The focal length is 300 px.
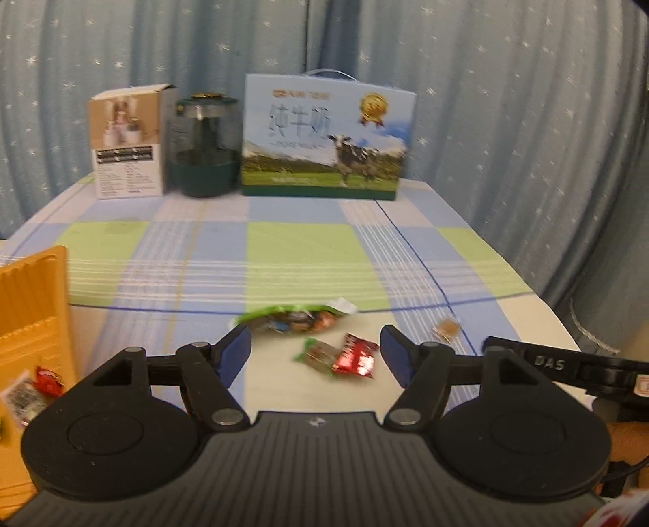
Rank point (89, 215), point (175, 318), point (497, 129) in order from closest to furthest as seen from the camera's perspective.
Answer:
point (175, 318)
point (89, 215)
point (497, 129)

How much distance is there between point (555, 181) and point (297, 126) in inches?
35.95

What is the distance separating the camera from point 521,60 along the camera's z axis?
22.81 inches

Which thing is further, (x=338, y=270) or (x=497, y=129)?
(x=497, y=129)

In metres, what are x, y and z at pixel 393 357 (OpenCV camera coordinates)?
(0.031, 0.041, 0.116)

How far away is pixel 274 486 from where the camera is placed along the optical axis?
0.04 m

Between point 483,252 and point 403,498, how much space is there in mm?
464

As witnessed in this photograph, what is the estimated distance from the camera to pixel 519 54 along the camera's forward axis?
567 millimetres

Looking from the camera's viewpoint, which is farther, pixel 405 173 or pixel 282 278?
pixel 405 173

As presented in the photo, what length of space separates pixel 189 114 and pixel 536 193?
104.9 cm

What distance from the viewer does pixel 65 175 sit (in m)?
0.61

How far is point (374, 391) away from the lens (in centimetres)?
22.8

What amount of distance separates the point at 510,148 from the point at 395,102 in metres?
0.58

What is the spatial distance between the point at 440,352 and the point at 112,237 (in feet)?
1.38

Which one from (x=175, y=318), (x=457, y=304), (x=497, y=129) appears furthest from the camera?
(x=497, y=129)

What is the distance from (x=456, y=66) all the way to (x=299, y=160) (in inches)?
19.32

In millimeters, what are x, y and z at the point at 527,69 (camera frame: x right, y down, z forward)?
(620, -554, 596)

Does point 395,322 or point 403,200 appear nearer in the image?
point 395,322

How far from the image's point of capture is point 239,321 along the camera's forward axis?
22.9cm

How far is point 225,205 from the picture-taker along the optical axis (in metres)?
0.46

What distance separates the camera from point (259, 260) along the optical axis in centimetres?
35.1

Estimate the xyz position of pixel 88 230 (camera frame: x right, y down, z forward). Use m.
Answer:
(-0.341, -0.039, 0.356)

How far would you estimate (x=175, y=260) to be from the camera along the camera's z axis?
0.33 m
